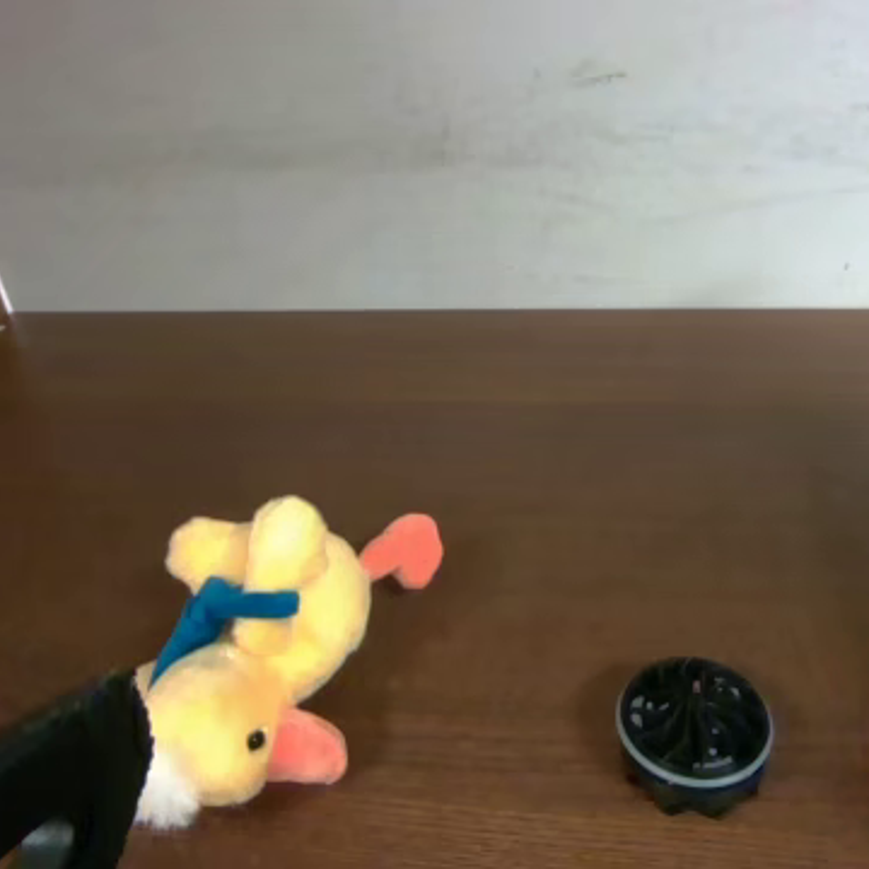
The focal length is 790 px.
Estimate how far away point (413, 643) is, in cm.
33.3
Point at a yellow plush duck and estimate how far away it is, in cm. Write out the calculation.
Position in the image: (273, 575)
Endpoints: (246, 798), (315, 509)
Span in the image = sqrt((315 - 246)^2 + (798 - 509)^2) = 297 px
True span: about 9.8 cm
Distance = focal length * true span / span in the image = 790 * 9.8 / 297 = 26.1 cm
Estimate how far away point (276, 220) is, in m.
0.620
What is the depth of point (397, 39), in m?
0.541
